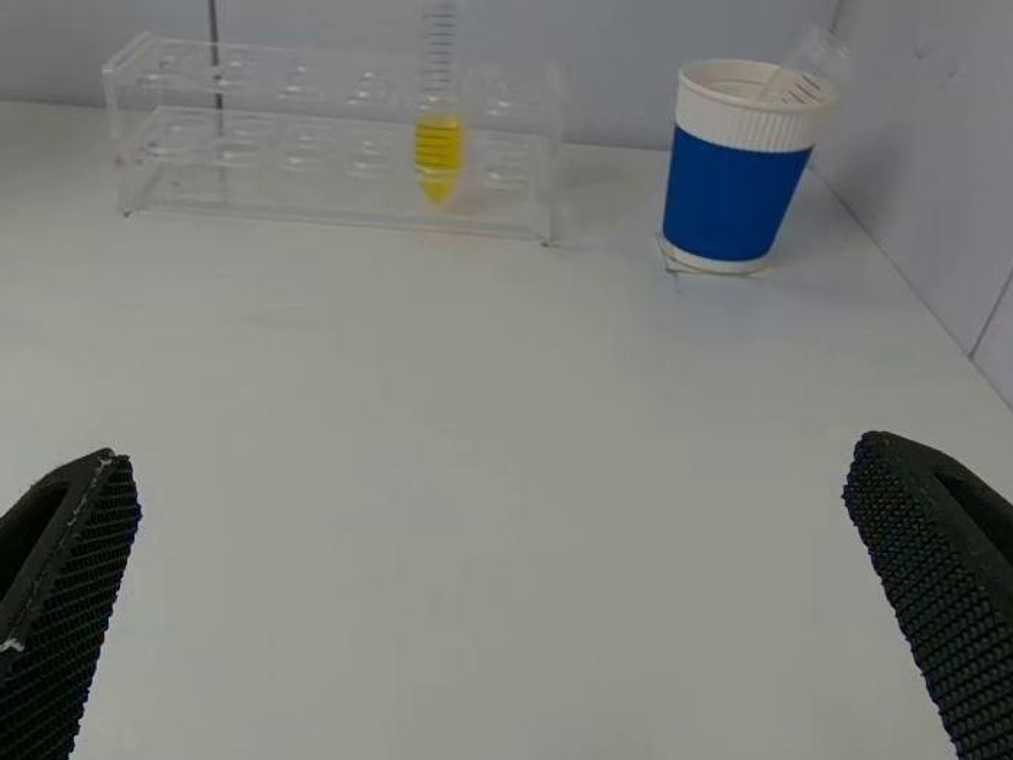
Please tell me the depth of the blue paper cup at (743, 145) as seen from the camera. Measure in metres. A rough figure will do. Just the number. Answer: 0.45
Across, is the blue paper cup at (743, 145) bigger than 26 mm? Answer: Yes
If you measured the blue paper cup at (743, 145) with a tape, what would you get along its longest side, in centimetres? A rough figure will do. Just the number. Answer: 11
